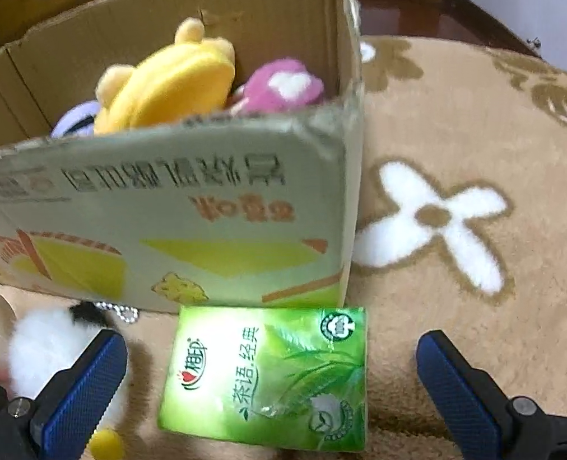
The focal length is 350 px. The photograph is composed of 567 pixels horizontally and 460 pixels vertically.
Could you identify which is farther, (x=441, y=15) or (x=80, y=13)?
(x=441, y=15)

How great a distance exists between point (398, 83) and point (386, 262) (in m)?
0.16

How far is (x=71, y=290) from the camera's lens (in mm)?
155

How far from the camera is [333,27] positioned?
0.542 ft

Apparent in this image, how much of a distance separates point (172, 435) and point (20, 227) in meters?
0.11

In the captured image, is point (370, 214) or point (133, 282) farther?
point (370, 214)

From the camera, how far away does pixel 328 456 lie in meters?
0.12

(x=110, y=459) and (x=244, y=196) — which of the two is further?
(x=110, y=459)

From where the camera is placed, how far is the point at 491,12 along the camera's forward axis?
3.948 ft

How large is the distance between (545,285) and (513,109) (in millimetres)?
152

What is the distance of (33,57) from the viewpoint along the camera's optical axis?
7.16 inches

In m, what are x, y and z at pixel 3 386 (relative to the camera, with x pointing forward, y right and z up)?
(0.109, -0.130, -0.073)

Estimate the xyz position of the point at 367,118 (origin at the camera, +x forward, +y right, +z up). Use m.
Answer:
(0.222, 0.057, 0.075)

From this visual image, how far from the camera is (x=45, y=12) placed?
36.59 inches

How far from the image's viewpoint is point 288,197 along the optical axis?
7.6cm

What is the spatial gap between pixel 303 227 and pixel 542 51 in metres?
1.54

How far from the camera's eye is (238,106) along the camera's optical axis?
0.16 m

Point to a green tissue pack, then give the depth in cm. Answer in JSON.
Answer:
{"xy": [274, 376], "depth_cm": 11.0}
